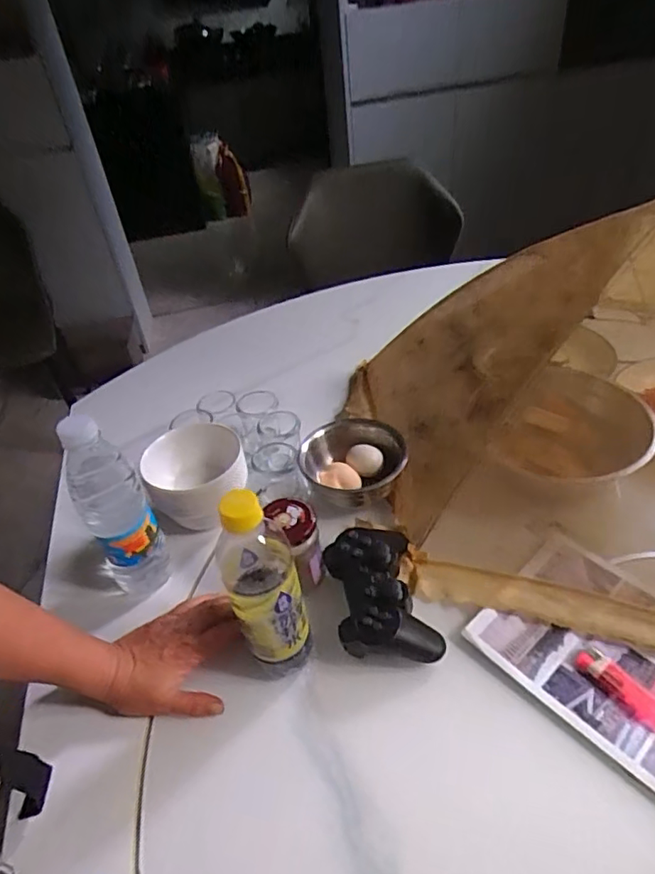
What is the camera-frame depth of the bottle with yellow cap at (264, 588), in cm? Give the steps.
Edges: (231, 490), (289, 664)
Physical span across the view ≈ 15.6 cm
Apparent span = sqrt((289 - 231)^2 + (664 - 490)^2) = 183 px
Focal length ≈ 560 px
Depth = focal length * physical span / apparent span = 560 * 15.6 / 183 = 47.7 cm
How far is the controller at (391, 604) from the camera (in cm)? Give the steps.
Edges: (360, 526), (410, 660)
Physical span across the view ≈ 14.3 cm
Apparent span = sqrt((410 - 360)^2 + (660 - 526)^2) = 143 px
Depth = focal length * physical span / apparent span = 560 * 14.3 / 143 = 56.0 cm
